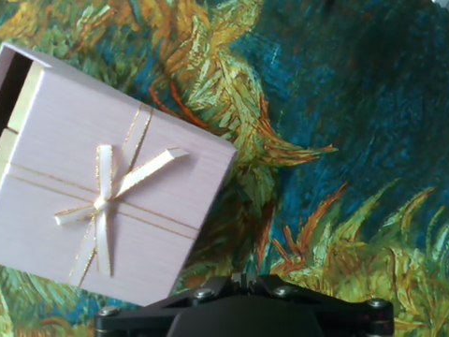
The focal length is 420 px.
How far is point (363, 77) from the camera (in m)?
0.376
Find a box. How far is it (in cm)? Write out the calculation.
Position in the image: (83, 116)
Edge pixels: (40, 275), (121, 93)
Span in pixels = √((121 - 40)² + (275 - 93)²) = 199 px
True span ≈ 15.2 cm
Depth = focal length · true span / span in pixels = 420 · 15.2 / 199 = 32.1 cm
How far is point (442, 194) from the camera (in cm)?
38.1
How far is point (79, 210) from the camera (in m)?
0.316
